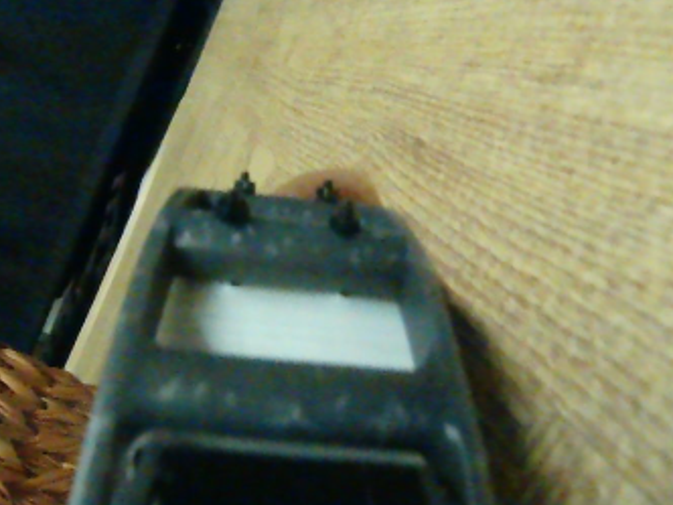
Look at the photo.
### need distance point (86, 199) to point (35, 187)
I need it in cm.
5.2 cm

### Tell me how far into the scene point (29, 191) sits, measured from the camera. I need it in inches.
23.9 in

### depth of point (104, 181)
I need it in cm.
63.6 cm

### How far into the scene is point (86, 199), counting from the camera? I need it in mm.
633 mm

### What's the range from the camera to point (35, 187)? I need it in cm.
60.7 cm

